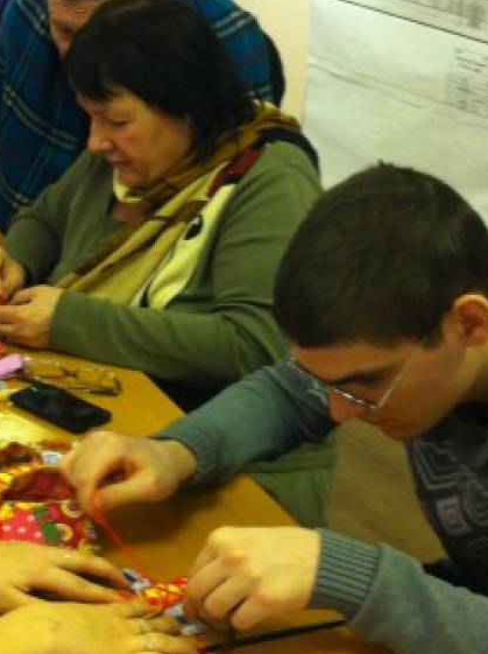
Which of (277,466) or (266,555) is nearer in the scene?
(266,555)

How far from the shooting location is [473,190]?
3669mm

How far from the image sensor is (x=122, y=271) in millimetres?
2024

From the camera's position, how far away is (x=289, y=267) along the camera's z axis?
127cm

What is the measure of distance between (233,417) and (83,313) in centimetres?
38

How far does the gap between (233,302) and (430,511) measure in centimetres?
48

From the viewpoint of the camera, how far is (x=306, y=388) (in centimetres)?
166

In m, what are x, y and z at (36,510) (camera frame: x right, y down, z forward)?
(-0.23, 0.20, 1.45)

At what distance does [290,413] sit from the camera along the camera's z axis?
165cm

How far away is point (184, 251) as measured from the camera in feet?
6.38

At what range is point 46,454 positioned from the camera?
1560mm

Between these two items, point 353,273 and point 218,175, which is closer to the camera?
point 353,273

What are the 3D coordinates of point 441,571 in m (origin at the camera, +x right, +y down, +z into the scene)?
(0.25, 0.32, 1.72)

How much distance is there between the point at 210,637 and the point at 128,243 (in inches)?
34.6

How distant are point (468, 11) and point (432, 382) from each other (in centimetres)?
254

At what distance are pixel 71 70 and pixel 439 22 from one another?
2037mm

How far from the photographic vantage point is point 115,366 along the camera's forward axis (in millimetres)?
1867

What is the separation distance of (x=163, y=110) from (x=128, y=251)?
23 centimetres

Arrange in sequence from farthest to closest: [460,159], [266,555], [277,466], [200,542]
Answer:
[460,159]
[277,466]
[200,542]
[266,555]

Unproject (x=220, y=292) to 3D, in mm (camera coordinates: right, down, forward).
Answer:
(-34, -50, 1898)

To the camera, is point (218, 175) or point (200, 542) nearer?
point (200, 542)

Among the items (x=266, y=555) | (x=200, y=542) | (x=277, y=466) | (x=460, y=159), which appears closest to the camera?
(x=266, y=555)

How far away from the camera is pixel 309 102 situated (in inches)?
176
